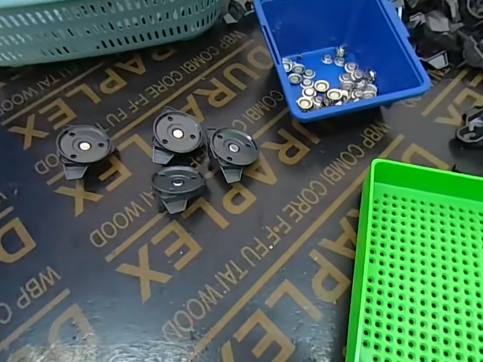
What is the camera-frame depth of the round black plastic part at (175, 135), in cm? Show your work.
Opposite edges: (167, 107), (167, 164)
Physical span across the line of sight ≈ 5.2 cm
Span in pixels = 164 - 107 = 57 px
Focal length ≈ 330 px
Distance = focal length * physical span / span in pixels = 330 * 5.2 / 57 = 30.1 cm
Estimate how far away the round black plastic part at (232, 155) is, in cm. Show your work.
Opposite edges: (231, 128), (231, 183)
Physical span across the line of sight ≈ 4.8 cm
Span in pixels = 183 - 128 = 55 px
Distance = focal length * physical span / span in pixels = 330 * 4.8 / 55 = 28.8 cm
